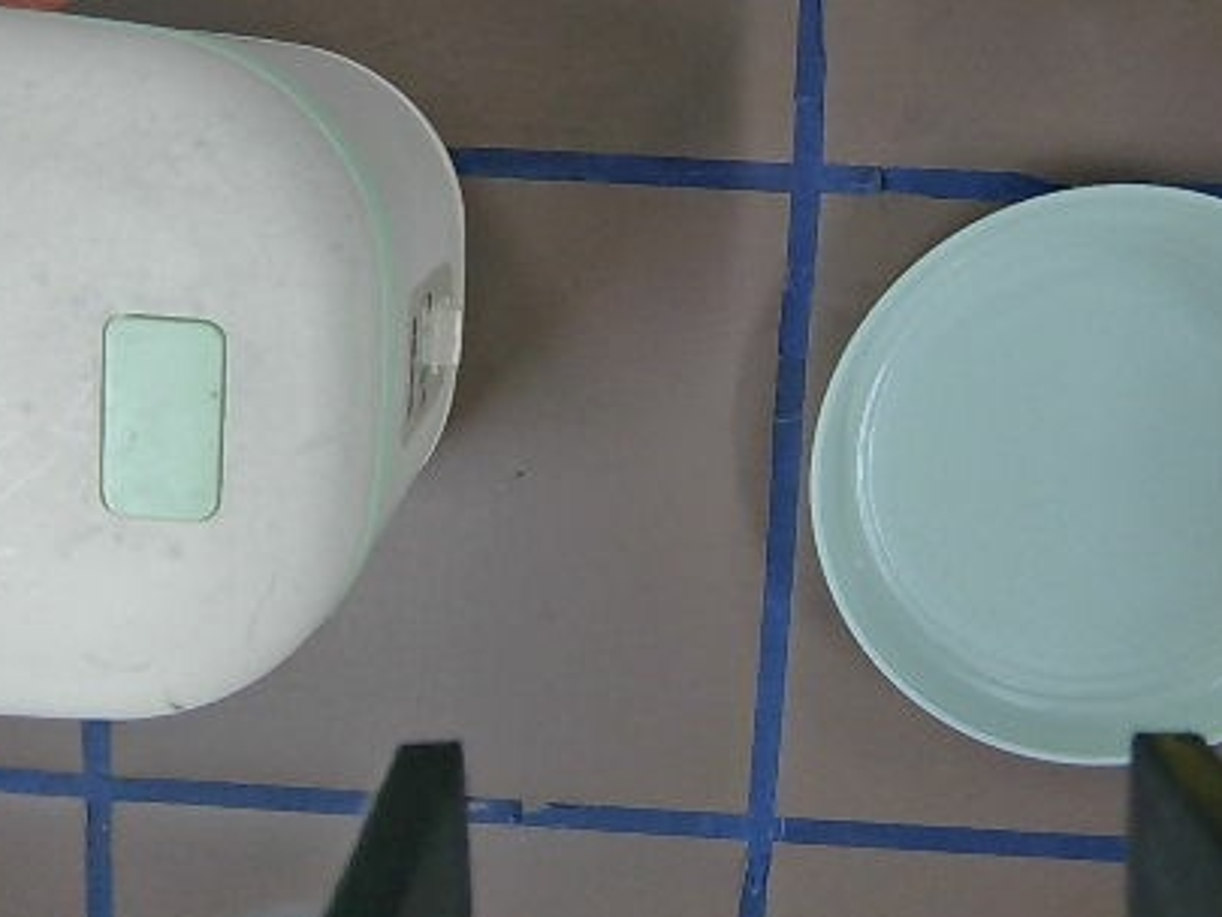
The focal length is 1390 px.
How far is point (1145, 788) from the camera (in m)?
0.144
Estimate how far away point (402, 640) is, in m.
0.506
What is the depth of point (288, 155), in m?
0.305
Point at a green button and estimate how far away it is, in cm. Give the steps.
Location: (161, 360)
Endpoints: (164, 318), (164, 517)
Size in the image = 517 - 318 = 199 px
True size ≈ 4.4 cm
Distance from the camera = focal length · true size / size in the image = 1390 · 4.4 / 199 = 30.7 cm
